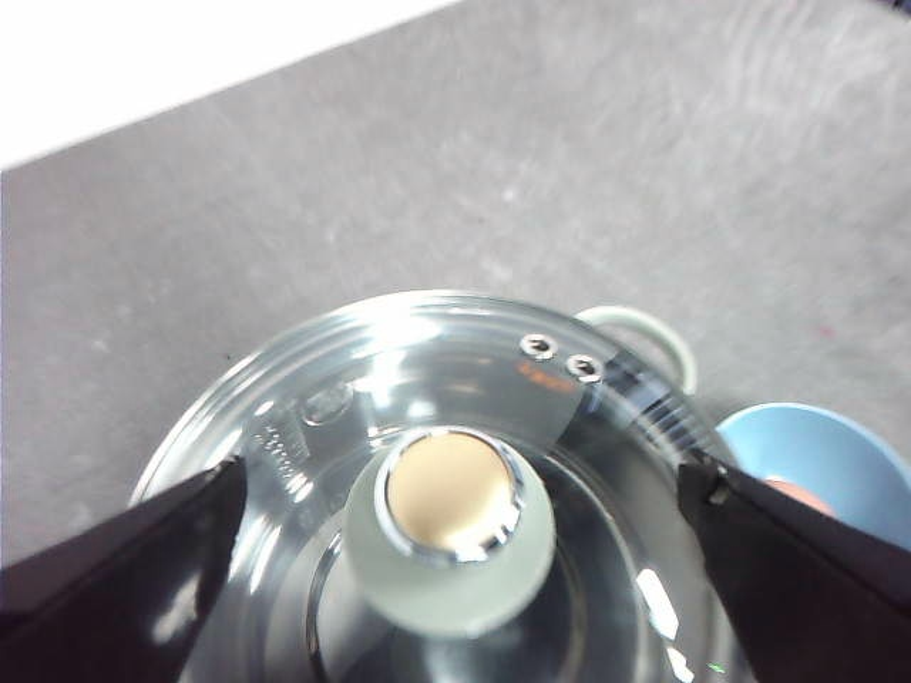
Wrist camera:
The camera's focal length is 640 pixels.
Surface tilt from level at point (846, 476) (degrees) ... 57°
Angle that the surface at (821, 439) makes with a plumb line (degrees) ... 29°
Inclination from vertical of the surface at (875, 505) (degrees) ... 31°
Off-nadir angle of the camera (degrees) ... 35°
